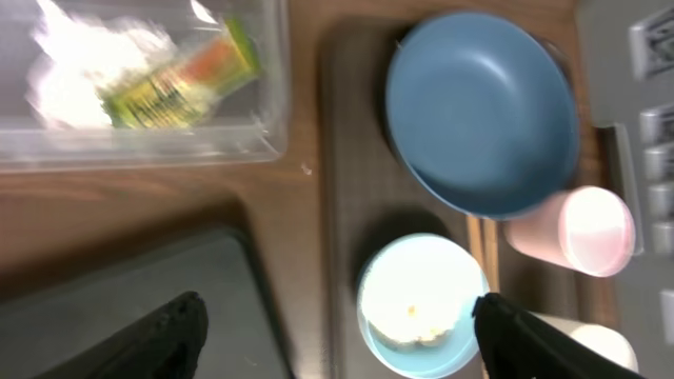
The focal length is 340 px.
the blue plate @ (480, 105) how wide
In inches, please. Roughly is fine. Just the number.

7

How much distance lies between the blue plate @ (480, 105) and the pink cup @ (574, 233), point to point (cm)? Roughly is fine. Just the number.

16

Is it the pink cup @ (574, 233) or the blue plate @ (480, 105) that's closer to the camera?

pink cup

